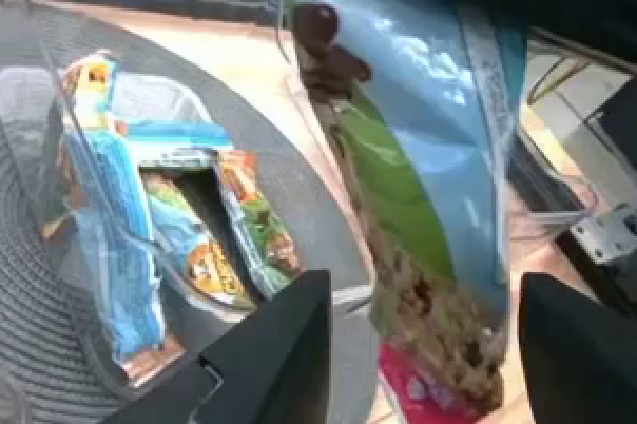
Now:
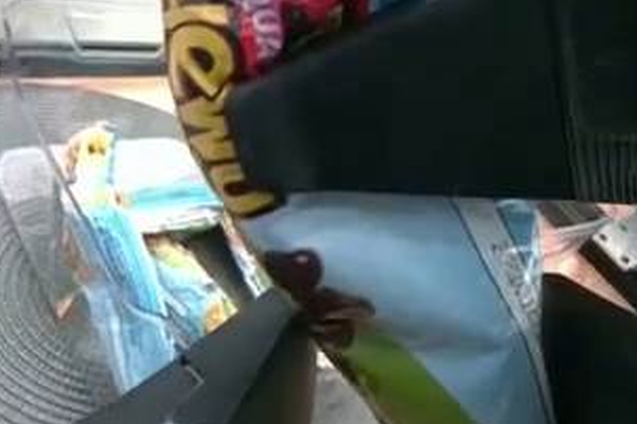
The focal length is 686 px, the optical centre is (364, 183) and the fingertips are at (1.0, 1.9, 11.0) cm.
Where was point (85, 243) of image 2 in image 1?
[82, 166]
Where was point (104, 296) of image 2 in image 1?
[95, 222]
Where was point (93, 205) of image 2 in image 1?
[93, 130]
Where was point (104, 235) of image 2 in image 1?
[102, 161]
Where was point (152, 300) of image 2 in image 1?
[143, 229]
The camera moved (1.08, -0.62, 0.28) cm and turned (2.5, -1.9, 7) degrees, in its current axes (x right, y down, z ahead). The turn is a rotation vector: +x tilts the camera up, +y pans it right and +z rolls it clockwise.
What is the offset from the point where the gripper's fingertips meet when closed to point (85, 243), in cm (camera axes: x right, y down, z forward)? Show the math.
In image 1: (82, 166)
Lens distortion: small
Without the rotation = (82, 166) rotated by (-2.5, 1.9, -7) degrees = (110, 229)
Disparity in x = 110 - 85 = 25 px
Pixels from centre = 110 - 364 = -254 px
Depth = (focal length × move right - pixels from centre × move ahead) / disparity = (686 × 1.08 - (-254) × 0.28) / 25 = (740.88 - (-71.12)) / 25 = 812 / 25 = 32.5 cm
Right of the camera = (x - centre x) × depth / focal length = (85 - 364) × 32.5 / 686 = -13.2 cm
Down from the camera = (y - centre y) × depth / focal length = (243 - 183) × 32.5 / 686 = 2.8 cm
Offset = (right, down, depth) - fingertips = (-13.2, 2.8, 32.5) - (1.0, 1.9, 11.0) = (-14.2, 0.9, 21.5) cm
Between the fingers? no
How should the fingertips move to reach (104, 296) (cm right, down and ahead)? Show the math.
In image 1: (95, 222)
Lens distortion: small
Without the rotation = (95, 222) rotated by (-2.5, 1.9, -7) degrees = (128, 282)
Disparity in x = 128 - 104 = 24 px
Pixels from centre = 128 - 364 = -236 px
Depth = (focal length × move right - pixels from centre × move ahead) / disparity = (686 × 1.08 - (-236) × 0.28) / 24 = (740.88 - (-66.08)) / 24 = 806.96 / 24 = 33.6 cm
Right of the camera = (x - centre x) × depth / focal length = (104 - 364) × 33.6 / 686 = -12.7 cm
Down from the camera = (y - centre y) × depth / focal length = (296 - 183) × 33.6 / 686 = 5.5 cm
Offset = (right, down, depth) - fingertips = (-12.7, 5.5, 33.6) - (1.0, 1.9, 11.0) = (-13.7, 3.6, 22.6) cm
Between the fingers? no
